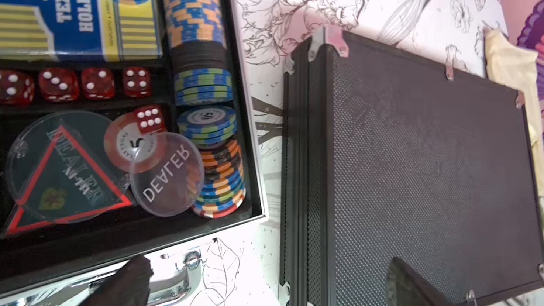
side-to-side offset of the large dark-grey ribbed case at [409, 175] from fingertips
Answer in a sentence.
Answer: Relative to the jaws, the side-to-side position of the large dark-grey ribbed case at [409, 175] is 11.3 centimetres to the right.
What's the forward offset of the large dark-grey ribbed case at [409, 175] from the fingertips along the tool axis? Answer in a sentence.
Answer: Along the tool axis, the large dark-grey ribbed case at [409, 175] sits beyond the tool tip by 10.0 centimetres.
